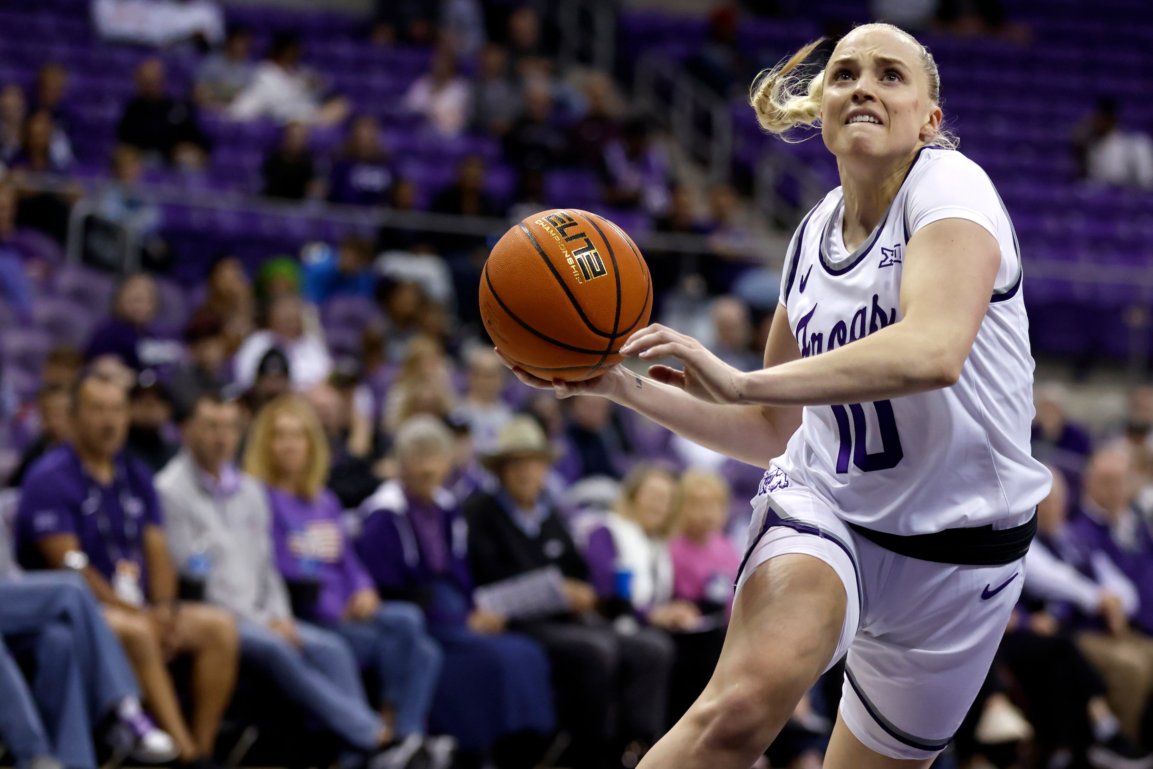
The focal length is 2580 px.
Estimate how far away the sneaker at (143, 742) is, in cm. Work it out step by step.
Edge pixels: (106, 738), (177, 751)
True size across the view ~ 28.2 cm
Size in the image = sqrt((177 - 106)**2 + (751 - 738)**2) = 72 px
Depth = focal length * true size / size in the image = 2580 * 28.2 / 72 = 1010.5 cm
